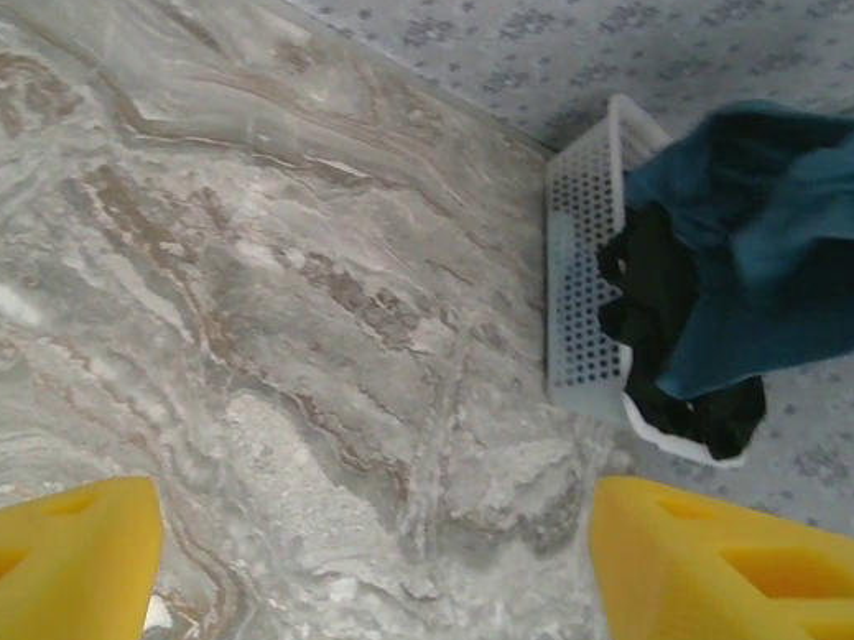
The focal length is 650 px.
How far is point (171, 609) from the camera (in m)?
0.34
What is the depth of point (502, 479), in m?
0.56
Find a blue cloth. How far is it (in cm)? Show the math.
Pixel: (772, 188)
Edge pixels: (743, 102), (791, 366)
Size in pixels = sqrt((791 - 743)^2 + (366 - 102)^2) = 268 px
Physical size: about 20.5 cm
Distance = focal length * physical size / size in pixels = 650 * 20.5 / 268 = 49.7 cm
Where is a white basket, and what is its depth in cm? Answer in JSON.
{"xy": [589, 361], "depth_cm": 58.8}
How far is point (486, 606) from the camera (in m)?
0.51
